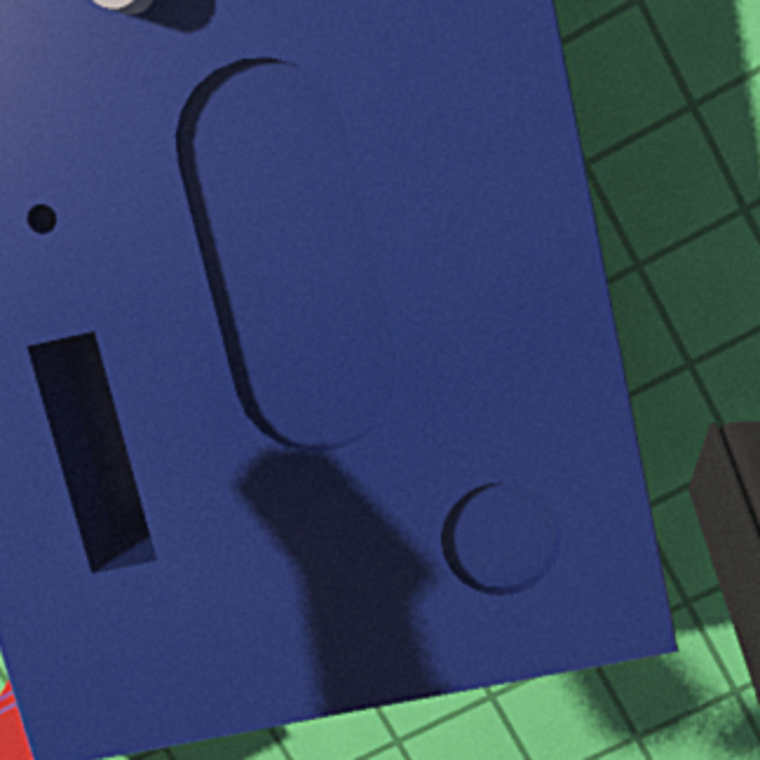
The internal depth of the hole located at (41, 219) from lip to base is 0.5 centimetres.
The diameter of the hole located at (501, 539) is 2.1 centimetres.
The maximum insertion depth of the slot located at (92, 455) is 1.7 centimetres.
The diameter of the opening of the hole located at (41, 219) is 0.5 centimetres.
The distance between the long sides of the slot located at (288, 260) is 2.8 centimetres.
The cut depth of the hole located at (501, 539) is 0.3 centimetres.
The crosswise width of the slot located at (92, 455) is 1.2 centimetres.
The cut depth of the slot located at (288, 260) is 0.3 centimetres.
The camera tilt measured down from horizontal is 75 degrees.
